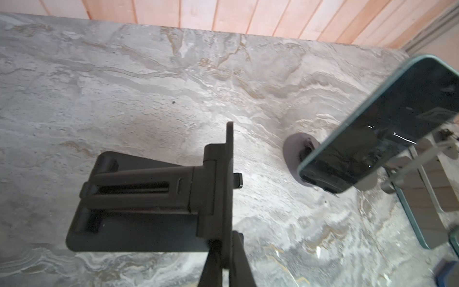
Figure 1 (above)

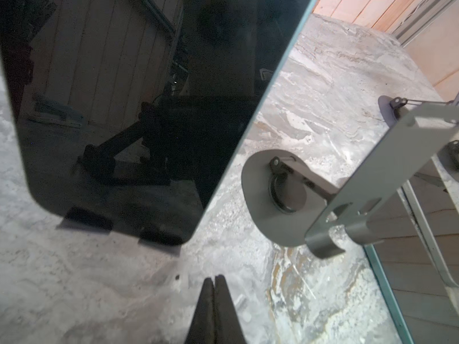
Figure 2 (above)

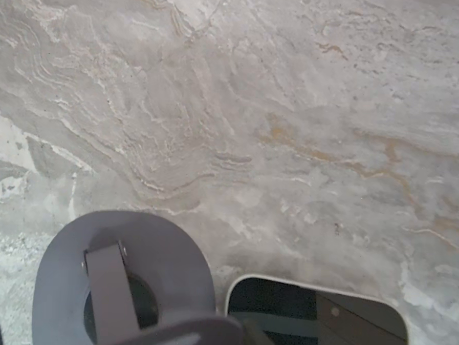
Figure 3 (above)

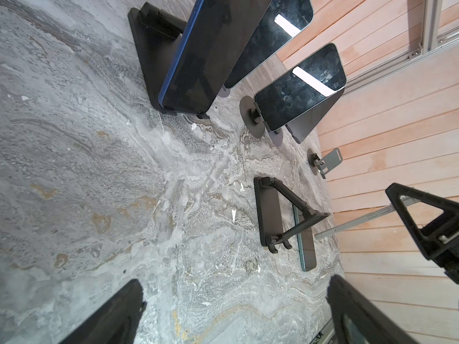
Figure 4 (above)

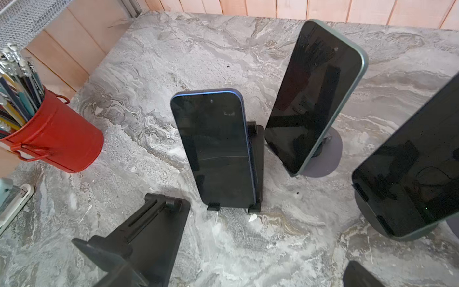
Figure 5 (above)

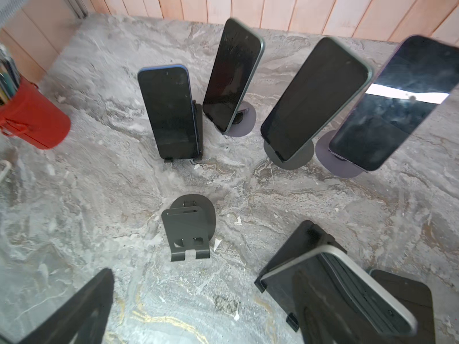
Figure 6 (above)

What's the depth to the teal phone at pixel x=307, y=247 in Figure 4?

The depth is 43.2 cm.

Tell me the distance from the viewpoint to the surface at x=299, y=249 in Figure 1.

It's roughly 20.9 cm from the lens.

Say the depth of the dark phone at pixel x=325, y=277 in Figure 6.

The depth is 18.1 cm.

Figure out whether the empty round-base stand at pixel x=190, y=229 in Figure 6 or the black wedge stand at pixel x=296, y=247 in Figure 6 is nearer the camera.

The empty round-base stand is closer to the camera.

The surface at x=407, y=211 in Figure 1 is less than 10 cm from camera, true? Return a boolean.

False

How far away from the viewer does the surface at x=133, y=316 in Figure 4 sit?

Estimated at 8.5 cm.

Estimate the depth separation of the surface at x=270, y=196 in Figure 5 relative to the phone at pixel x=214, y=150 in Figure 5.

Around 6.2 cm deeper.

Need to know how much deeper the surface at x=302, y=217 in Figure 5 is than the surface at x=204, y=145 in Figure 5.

Close to 3.9 cm.

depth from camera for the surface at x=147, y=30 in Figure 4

Maybe 24.1 cm.

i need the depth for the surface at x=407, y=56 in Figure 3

Depth: 20.1 cm.

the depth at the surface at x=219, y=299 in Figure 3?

Roughly 16.4 cm.

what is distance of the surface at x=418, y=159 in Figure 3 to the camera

The surface at x=418, y=159 in Figure 3 sits about 19.4 cm away.

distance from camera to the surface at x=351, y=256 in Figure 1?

Maybe 22.8 cm.

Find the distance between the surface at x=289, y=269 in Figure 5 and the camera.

Its depth is about 24.7 cm.

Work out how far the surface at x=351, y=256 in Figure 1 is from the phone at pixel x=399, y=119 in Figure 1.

About 18.5 cm apart.

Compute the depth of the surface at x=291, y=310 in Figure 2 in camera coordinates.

Around 13.7 cm.

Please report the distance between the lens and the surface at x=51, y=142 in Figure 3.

The depth is 15.4 cm.

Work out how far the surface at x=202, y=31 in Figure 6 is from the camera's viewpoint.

48.7 cm.

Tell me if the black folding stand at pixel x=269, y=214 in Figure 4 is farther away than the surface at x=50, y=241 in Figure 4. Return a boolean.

True

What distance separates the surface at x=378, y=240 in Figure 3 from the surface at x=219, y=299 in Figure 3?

My estimate is 7.5 cm.

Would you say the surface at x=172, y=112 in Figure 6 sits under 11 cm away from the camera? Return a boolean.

False

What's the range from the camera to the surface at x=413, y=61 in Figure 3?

It's about 20.1 cm away.

